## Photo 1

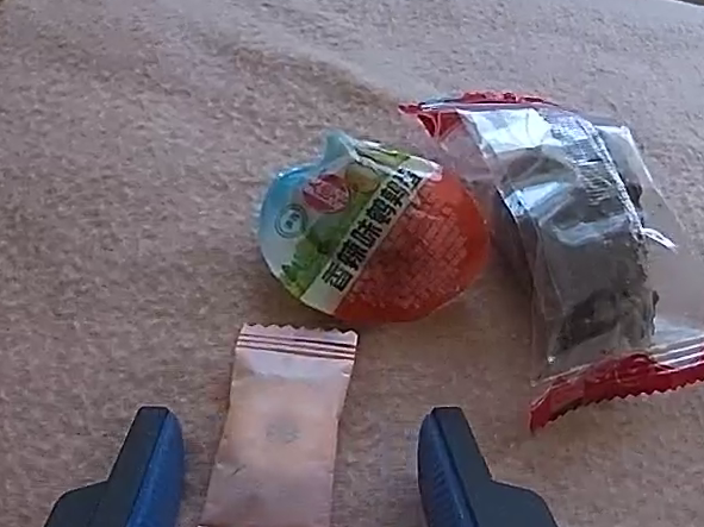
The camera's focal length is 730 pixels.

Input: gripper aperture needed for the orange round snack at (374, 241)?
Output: 45 millimeters
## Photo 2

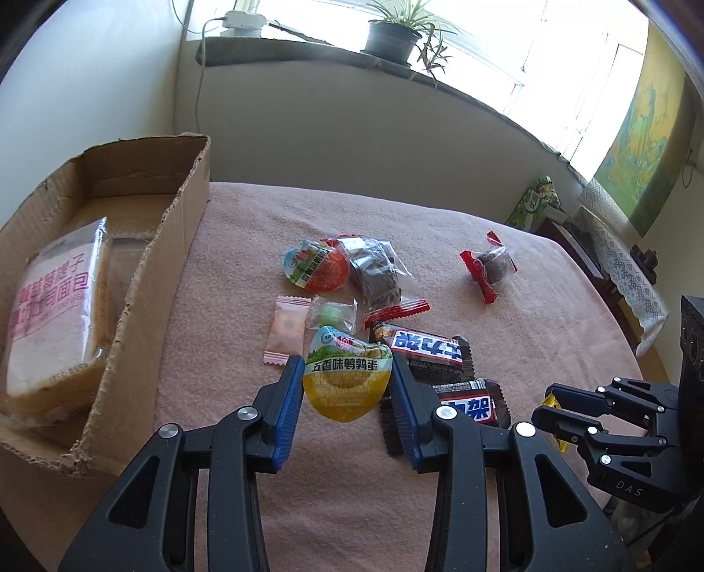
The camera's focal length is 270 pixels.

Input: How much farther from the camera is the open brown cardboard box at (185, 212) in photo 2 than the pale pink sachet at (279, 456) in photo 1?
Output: 24 millimeters
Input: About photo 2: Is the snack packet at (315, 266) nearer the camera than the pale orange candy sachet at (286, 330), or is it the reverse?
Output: the pale orange candy sachet
